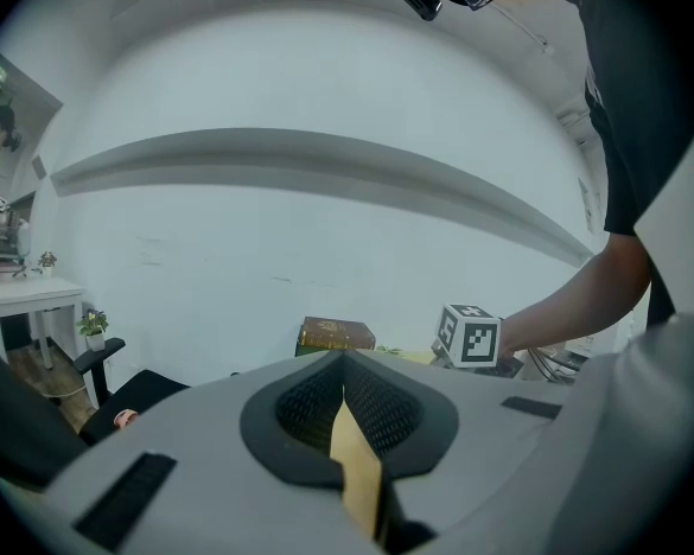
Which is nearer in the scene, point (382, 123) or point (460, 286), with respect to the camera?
point (382, 123)

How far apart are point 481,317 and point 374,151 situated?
0.615 meters

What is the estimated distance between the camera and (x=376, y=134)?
503 mm

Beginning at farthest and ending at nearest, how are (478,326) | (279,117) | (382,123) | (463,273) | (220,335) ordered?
(463,273), (220,335), (382,123), (279,117), (478,326)

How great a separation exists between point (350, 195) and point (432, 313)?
61.1 cm

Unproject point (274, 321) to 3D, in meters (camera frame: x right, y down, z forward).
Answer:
(-0.271, 0.171, 0.637)

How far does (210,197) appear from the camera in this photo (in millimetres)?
566

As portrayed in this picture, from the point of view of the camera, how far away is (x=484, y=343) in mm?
201

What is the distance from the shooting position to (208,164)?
1.809 ft

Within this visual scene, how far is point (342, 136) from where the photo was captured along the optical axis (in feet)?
1.610

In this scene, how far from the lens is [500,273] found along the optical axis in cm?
81.8

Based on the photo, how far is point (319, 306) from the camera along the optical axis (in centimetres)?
66.4

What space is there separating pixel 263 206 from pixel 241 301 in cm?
37.3

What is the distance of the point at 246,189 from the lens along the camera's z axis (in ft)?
1.940

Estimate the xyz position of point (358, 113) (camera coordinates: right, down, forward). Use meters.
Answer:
(0.050, -0.581, 0.491)

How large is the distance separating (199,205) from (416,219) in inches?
35.80

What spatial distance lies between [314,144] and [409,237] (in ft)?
1.699

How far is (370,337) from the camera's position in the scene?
540mm

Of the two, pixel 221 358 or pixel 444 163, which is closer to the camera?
pixel 444 163

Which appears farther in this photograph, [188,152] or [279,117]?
[188,152]

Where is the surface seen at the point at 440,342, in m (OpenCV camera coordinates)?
(0.148, 0.103, 0.261)

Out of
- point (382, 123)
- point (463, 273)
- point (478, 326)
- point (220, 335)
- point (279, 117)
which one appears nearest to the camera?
point (478, 326)

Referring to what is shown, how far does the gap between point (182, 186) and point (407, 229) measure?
992mm
